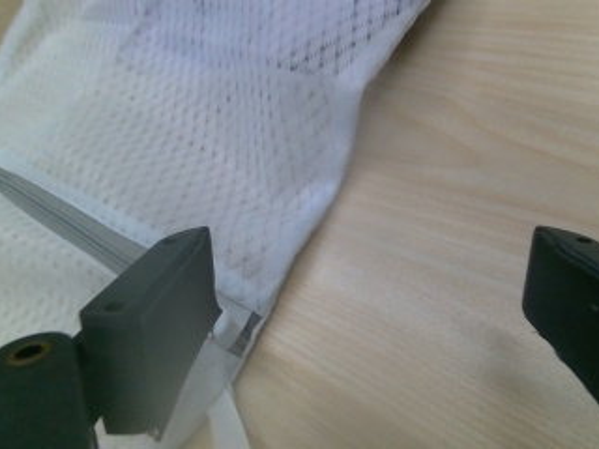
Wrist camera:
**Question:** Is pixel <193, 199> at a shallower depth than the spot at pixel <225, 416>?
**Answer:** no

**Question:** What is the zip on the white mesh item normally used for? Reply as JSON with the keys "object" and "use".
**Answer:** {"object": "zip", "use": "opening and closing the item"}

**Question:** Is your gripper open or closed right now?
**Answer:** My gripper is open, with a wide gap between its two dark fingers.

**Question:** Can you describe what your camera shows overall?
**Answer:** A white mesh fabric item with a grey strip that looks like a zip lies on a light wood-grain surface, filling much of the left side. Two dark gripper fingers reach in from the left and right edges. The right part of the surface is mostly bare.

